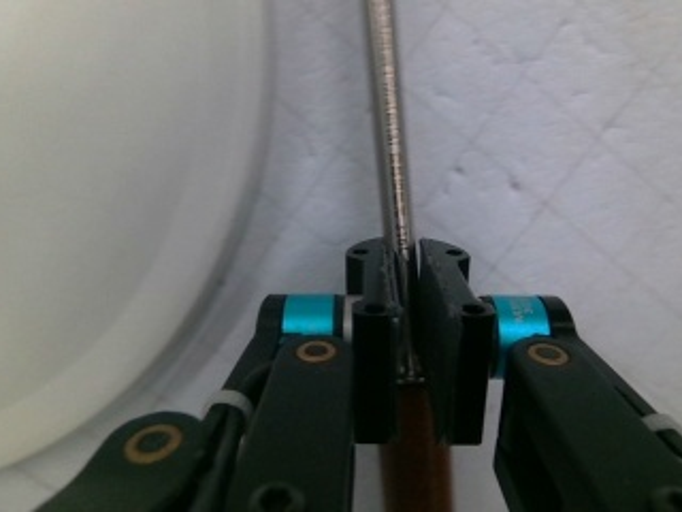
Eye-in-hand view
### Please report the distance between the lens and pixel 614,169. [cm] Just the number.
10.8

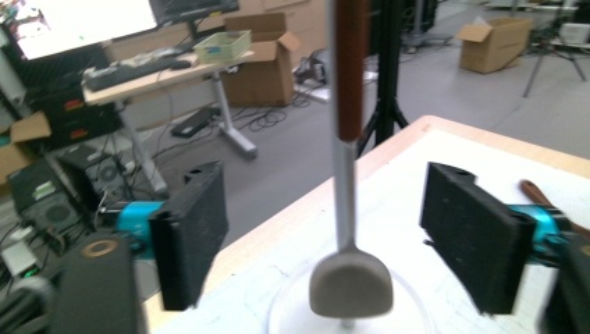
### Please report the distance between the lens and pixel 221,56. [cm] Just the number.
145.0

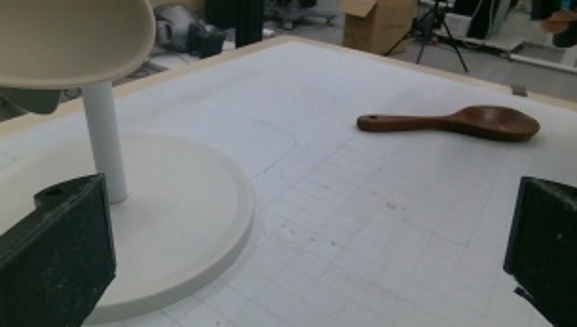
### Please report the distance between the lens and pixel 319,303. [cm] Just the number.
25.0

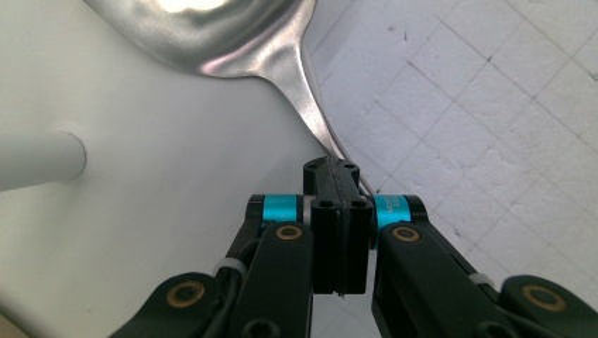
### Please report the distance between the lens and pixel 234,69. [cm] Just the number.
11.4

